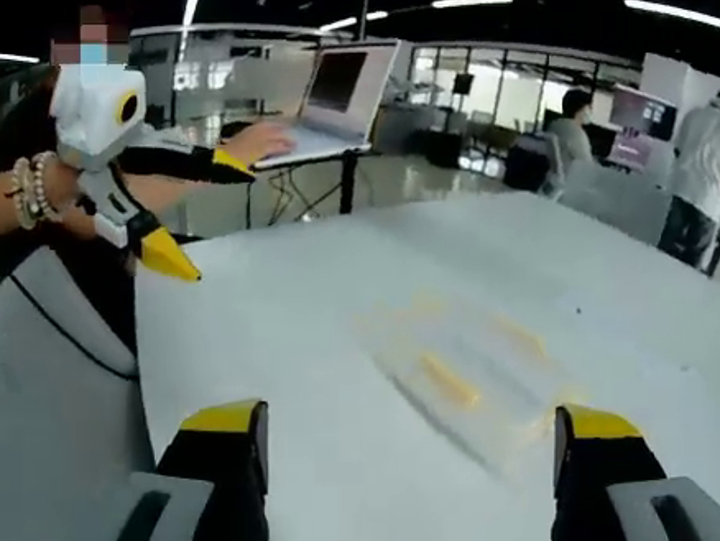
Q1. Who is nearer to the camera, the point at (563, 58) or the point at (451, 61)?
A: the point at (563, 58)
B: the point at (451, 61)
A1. A

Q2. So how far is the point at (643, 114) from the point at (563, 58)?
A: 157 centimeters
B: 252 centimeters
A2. B

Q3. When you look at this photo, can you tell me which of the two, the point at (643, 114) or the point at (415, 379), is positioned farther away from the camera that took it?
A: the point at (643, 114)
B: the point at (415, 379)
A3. A

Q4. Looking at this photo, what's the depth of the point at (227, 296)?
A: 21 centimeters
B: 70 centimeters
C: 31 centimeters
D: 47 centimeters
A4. D

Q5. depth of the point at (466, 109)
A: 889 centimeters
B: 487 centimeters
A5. B

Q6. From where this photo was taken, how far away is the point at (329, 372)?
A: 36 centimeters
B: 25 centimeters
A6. A

